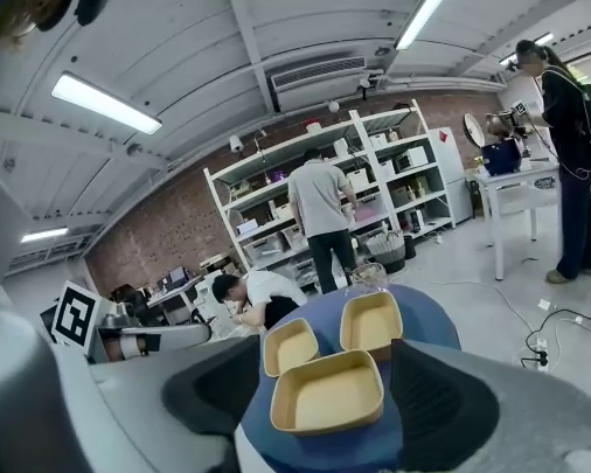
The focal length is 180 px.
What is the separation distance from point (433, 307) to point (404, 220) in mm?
2387

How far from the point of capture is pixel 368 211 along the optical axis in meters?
1.995

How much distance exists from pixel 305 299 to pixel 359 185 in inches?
58.04

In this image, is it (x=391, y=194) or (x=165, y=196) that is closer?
(x=391, y=194)

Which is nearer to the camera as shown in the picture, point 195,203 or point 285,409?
point 285,409

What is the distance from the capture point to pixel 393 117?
201.3cm

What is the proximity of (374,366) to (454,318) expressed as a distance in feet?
3.673

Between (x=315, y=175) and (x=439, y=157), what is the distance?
200.6cm

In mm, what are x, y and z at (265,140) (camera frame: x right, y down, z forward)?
(-480, -1466, 2601)

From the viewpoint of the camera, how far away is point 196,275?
2.888 metres

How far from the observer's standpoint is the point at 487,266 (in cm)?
97.1

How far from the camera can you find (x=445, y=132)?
1.868m

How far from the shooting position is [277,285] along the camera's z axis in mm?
1452

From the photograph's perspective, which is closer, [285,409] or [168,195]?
[285,409]

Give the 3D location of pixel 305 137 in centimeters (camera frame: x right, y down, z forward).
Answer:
(9.2, -118.1, 199.0)

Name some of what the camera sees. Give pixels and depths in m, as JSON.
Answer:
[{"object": "round blue tabletop", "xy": [430, 319], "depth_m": 0.264}]

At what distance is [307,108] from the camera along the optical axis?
7.927 ft

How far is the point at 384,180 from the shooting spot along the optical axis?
77.60 inches
